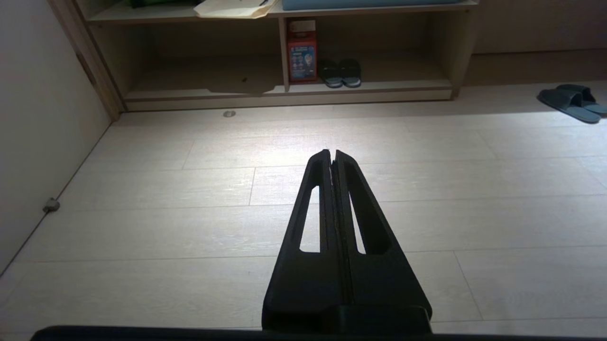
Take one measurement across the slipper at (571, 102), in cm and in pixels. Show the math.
Actual size ≈ 10.2 cm
Opposite edges: (566, 114), (576, 92)
Size in pixels = √((576 − 566)² + (114 − 92)²) = 24 px
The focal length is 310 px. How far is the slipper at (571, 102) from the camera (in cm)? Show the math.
Distance from the camera = focal length × actual size ÷ size in pixels = 310 × 10.2 ÷ 24 = 131.8 cm
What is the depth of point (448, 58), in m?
1.49
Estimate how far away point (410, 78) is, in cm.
152.9
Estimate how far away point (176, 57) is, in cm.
182.3
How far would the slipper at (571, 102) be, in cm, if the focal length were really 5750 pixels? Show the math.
Distance from the camera = focal length × actual size ÷ size in pixels = 5750 × 10.2 ÷ 24 = 2443.7 cm
